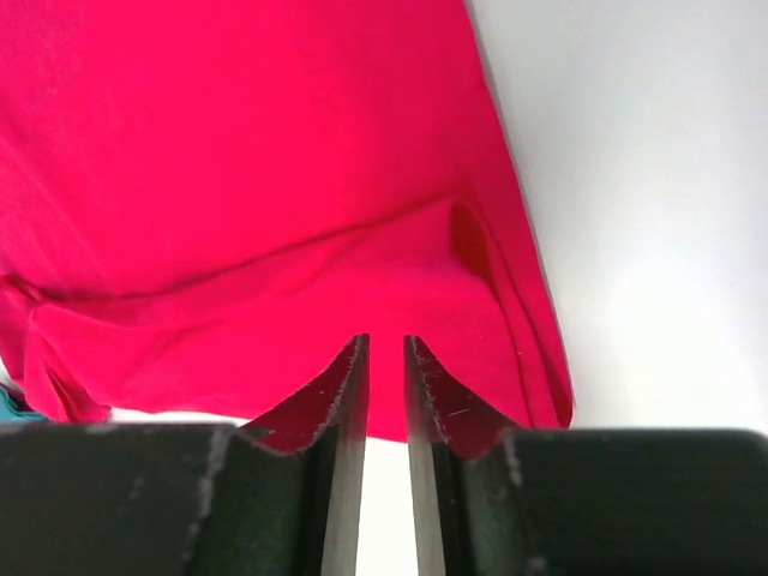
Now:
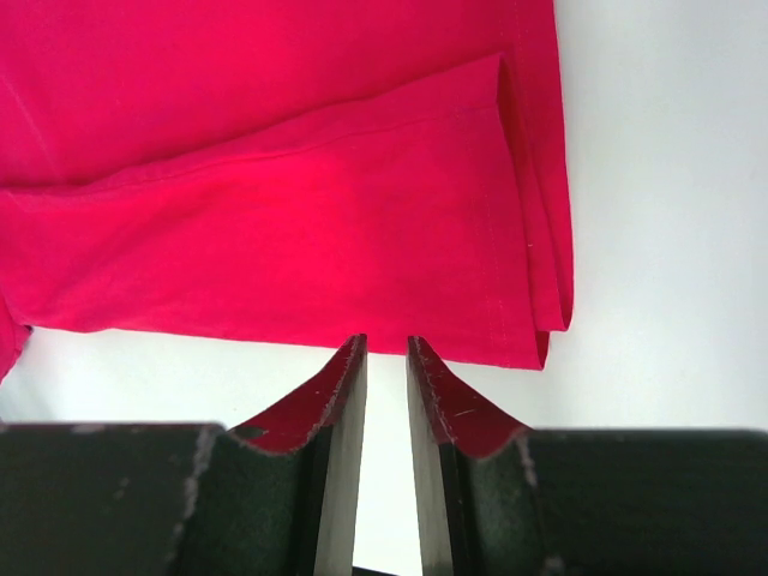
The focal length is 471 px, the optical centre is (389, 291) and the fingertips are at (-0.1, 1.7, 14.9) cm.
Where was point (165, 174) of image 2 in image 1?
[201, 291]
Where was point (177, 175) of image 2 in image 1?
[209, 292]
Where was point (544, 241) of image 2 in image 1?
[531, 349]
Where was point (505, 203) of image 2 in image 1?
[490, 315]
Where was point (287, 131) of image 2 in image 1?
[296, 257]
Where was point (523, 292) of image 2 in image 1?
[518, 394]
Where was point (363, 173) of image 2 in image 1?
[362, 288]
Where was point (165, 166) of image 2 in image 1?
[202, 285]
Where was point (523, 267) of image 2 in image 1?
[515, 371]
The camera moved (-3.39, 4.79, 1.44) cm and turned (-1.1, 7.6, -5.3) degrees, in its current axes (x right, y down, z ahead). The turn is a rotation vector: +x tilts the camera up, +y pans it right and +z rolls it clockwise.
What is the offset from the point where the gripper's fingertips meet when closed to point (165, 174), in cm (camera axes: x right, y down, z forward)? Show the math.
Same point in image 1: (201, 291)
Lens distortion: small
Without the rotation = (201, 291) rotated by (1.1, -7.6, 5.3) degrees = (125, 260)
Parallax in y = 260 − 174 = 86 px
Pixels from centre = 260 − 291 = -31 px
Depth = (focal length × move down − pixels from centre × move ahead) ÷ parallax = (471 × 4.79 − (-31) × 1.44) ÷ 86 = (2256.09 − (-44.64)) ÷ 86 = 2300.73 ÷ 86 = 26.8 cm
Right of the camera ≈ -12.9 cm
Down from the camera ≈ -6.7 cm
From the fingertips = (right, down, depth) − fingertips = (-12.9, -6.7, 26.8) − (-0.1, 1.7, 14.9) = (-12.8, -8.4, 11.9) cm
Is that point where the fingertips would close? no
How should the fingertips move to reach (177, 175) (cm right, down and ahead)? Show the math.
Same point in image 1: (209, 292)
Lens distortion: small
Without the rotation = (209, 292) rotated by (1.1, -7.6, 5.3) degrees = (134, 262)
Parallax in y = 262 − 175 = 87 px
Pixels from centre = 262 − 291 = -29 px
Depth = (focal length × move down − pixels from centre × move ahead) ÷ parallax = (471 × 4.79 − (-29) × 1.44) ÷ 87 = (2256.09 − (-41.76)) ÷ 87 = 2297.85 ÷ 87 = 26.4 cm
Right of the camera = (x − centre x) × depth ÷ focal length = (177 − 389) × 26.4 ÷ 471 = -11.9 cm
Down from the camera = (y − centre y) × depth ÷ focal length = (175 − 291) × 26.4 ÷ 471 = -6.5 cm
From the fingertips = (right, down, depth) − fingertips = (-11.9, -6.5, 26.4) − (-0.1, 1.7, 14.9) = (-11.8, -8.2, 11.5) cm
Is that point where the fingertips would close? no
